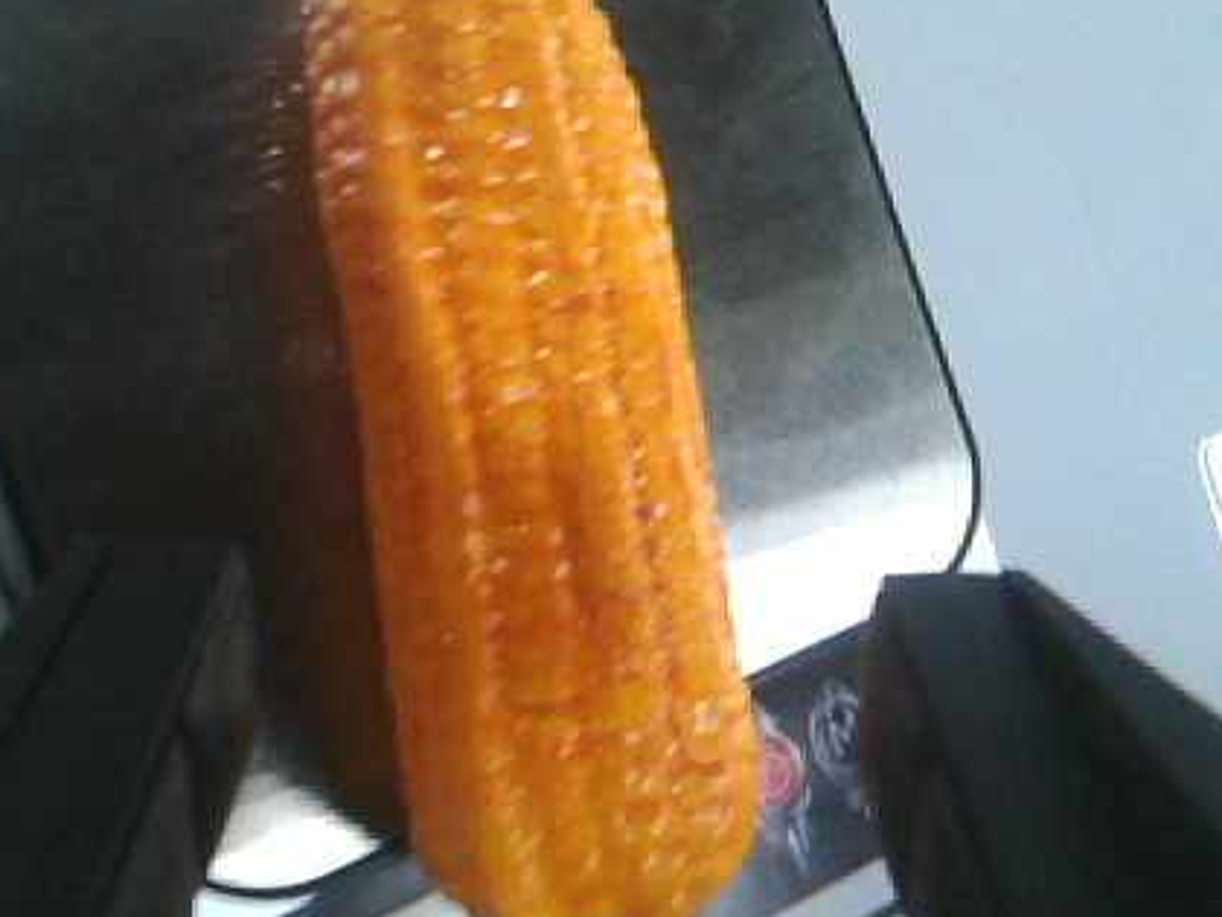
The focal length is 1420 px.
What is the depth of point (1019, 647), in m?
0.099
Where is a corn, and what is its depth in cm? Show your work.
Position in the image: (568, 691)
Opposite edges: (362, 424), (694, 377)
Size in pixels = √((694 - 362)² + (424 - 377)²) = 335 px
Physical size ≈ 4.0 cm
Distance from the camera = focal length · physical size / size in pixels = 1420 · 4.0 / 335 = 17.0 cm
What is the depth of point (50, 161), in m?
0.180
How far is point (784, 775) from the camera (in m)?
0.222
